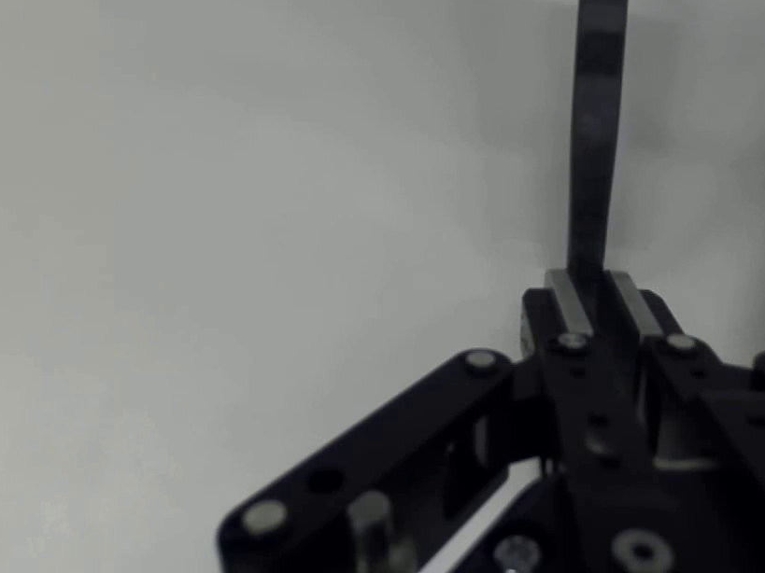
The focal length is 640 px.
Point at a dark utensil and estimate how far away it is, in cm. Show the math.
Pixel: (600, 89)
Edge pixels: (572, 101), (620, 104)
Span in pixels = √((620 − 572)² + (104 − 101)²) = 48 px
Real span ≈ 1.1 cm
Depth = focal length × real span ÷ span in pixels = 640 × 1.1 ÷ 48 = 14.7 cm
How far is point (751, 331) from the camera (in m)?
0.183
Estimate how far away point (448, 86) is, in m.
0.176
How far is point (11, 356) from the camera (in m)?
0.202
